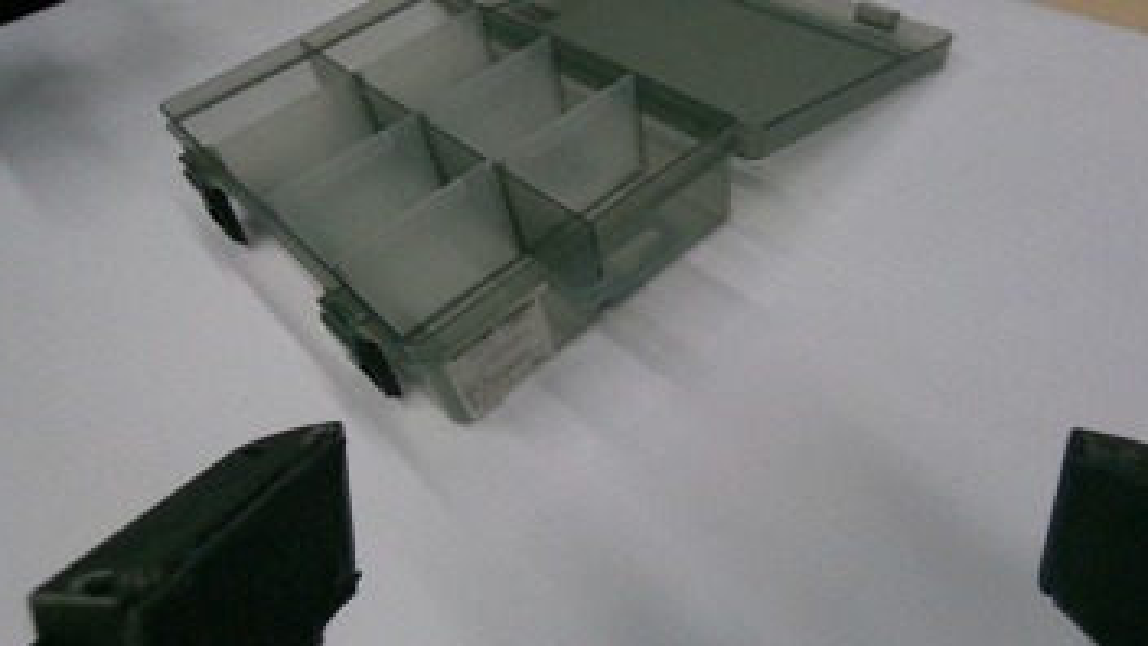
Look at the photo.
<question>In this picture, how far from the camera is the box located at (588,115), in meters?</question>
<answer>Somewhere near 0.249 meters.</answer>
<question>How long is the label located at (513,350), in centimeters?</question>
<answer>Probably 3.4 centimeters.</answer>
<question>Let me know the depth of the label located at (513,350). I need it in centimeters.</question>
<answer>Depth: 21.6 centimeters.</answer>
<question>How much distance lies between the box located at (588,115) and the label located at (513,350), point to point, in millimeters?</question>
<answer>Roughly 93 millimeters.</answer>
